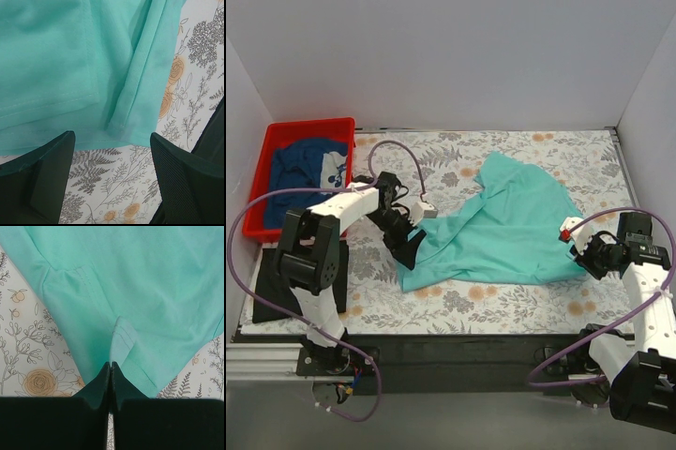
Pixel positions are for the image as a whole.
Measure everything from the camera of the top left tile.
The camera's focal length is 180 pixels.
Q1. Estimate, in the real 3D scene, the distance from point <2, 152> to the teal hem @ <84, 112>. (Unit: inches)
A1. approx. 3.0 inches

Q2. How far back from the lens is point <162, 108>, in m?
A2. approx. 0.221 meters

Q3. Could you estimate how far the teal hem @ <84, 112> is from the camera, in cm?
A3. approx. 17.3 centimeters

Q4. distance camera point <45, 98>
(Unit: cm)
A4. approx. 15.1 centimeters

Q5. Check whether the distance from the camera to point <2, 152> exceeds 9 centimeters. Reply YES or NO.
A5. YES

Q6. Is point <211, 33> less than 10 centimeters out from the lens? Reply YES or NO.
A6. NO

